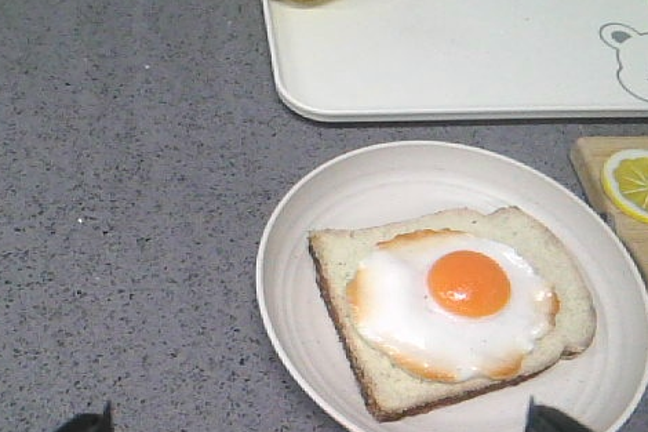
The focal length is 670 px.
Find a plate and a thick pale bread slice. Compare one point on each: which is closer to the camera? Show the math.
Plate: at (390, 181), depth: about 39.5 cm
Thick pale bread slice: at (393, 394), depth: about 31.0 cm
Comparison: 31.0 < 39.5
Closer to the camera: thick pale bread slice
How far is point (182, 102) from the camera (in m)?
0.430
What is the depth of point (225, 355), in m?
0.332
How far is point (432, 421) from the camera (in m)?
0.320
